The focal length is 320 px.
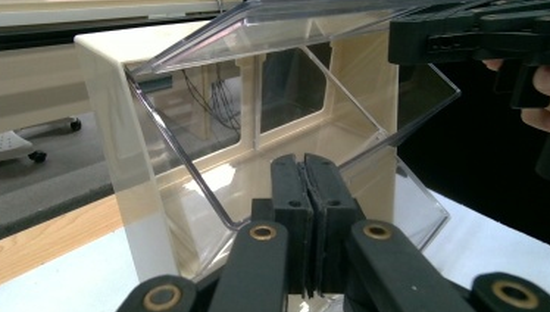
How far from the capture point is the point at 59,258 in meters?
0.34

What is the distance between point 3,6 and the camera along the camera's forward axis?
95.5 centimetres

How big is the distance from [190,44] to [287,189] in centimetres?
7.7

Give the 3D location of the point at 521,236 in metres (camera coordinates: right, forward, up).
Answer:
(0.326, 0.425, -0.106)

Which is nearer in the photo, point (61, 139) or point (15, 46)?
point (15, 46)

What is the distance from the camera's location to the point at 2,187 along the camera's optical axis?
1.33m

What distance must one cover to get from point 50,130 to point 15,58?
87.4 cm

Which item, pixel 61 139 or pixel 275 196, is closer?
pixel 275 196

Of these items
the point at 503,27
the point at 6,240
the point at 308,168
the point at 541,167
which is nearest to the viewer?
the point at 308,168

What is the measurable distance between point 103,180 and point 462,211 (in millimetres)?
1417

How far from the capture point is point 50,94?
116.2cm

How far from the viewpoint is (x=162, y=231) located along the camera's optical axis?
0.18 meters

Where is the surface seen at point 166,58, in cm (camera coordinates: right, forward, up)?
(-4.6, 13.5, 4.1)

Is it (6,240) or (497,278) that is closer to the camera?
(497,278)

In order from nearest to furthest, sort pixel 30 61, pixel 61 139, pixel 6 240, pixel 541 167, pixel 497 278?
pixel 497 278 < pixel 541 167 < pixel 6 240 < pixel 30 61 < pixel 61 139

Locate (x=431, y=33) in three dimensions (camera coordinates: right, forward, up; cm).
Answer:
(8.8, 18.2, 6.9)

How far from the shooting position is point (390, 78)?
0.33 m

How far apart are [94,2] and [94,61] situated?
1.20 meters

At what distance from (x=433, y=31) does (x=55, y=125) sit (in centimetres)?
211.7

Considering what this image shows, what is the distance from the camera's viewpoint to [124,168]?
0.630ft

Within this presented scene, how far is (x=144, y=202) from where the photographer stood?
183 mm

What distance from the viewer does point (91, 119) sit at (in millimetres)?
1893

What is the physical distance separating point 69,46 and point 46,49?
0.07 meters
